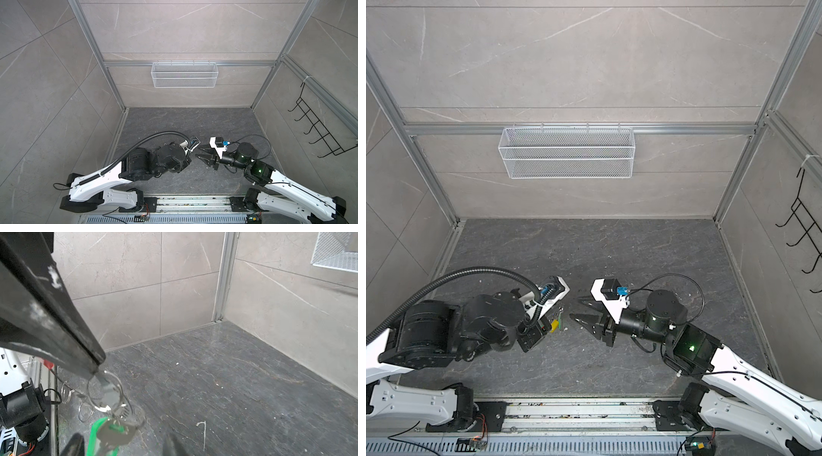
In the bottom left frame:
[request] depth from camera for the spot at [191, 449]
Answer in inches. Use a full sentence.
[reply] The z-distance from the camera to the spot at [191, 449] is 18.1 in.
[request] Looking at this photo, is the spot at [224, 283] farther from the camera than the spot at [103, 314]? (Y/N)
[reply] Y
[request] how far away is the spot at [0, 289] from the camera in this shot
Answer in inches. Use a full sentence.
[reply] Seen from the camera, the spot at [0, 289] lies at a depth of 2.8 in.
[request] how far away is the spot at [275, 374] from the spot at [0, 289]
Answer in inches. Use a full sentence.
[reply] The distance separating the spot at [0, 289] and the spot at [275, 374] is roughly 27.7 in.
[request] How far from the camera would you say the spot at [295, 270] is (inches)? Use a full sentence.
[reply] The depth at the spot at [295, 270] is 27.5 in.
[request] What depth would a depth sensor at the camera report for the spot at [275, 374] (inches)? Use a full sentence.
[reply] Along the camera's viewing axis, the spot at [275, 374] is 26.7 in out.
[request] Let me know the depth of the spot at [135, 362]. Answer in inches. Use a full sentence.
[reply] In this image, the depth of the spot at [135, 362] is roughly 26.1 in.
